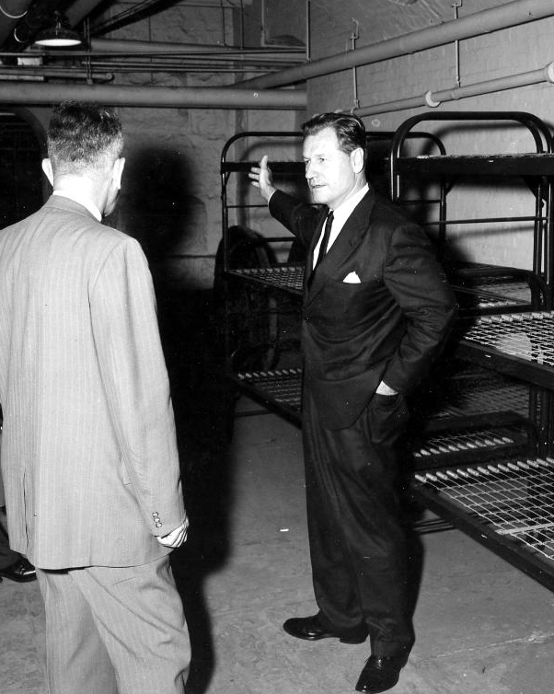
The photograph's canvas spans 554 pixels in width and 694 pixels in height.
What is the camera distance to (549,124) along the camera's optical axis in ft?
17.5

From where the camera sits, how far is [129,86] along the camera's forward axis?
27.4 feet

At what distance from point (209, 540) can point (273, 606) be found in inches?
30.0

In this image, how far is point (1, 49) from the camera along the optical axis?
27.0ft

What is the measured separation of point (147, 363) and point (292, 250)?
561cm

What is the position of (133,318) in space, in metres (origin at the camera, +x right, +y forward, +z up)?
(-0.34, 1.98, 0.07)

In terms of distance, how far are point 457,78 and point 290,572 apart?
3.89 metres

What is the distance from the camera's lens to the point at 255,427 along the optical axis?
6330 millimetres

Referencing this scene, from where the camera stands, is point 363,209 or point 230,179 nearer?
point 363,209

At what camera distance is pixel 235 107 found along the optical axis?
865cm

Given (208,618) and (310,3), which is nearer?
(208,618)

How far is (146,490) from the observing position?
2055 mm

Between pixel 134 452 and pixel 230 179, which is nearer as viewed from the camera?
pixel 134 452

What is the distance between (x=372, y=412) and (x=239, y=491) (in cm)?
228

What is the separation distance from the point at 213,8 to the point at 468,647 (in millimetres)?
8370

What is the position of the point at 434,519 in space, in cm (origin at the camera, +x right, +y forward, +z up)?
(78, 414, -85)

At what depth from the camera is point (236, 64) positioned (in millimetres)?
9425

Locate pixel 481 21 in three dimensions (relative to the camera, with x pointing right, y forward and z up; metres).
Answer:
(1.34, 5.39, 2.13)

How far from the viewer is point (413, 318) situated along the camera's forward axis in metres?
2.81

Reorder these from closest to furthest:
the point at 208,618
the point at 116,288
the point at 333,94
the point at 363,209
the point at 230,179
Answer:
1. the point at 116,288
2. the point at 363,209
3. the point at 208,618
4. the point at 333,94
5. the point at 230,179

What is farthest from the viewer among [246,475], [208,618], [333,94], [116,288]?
[333,94]

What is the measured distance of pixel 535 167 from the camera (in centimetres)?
276

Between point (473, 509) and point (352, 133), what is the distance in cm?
171
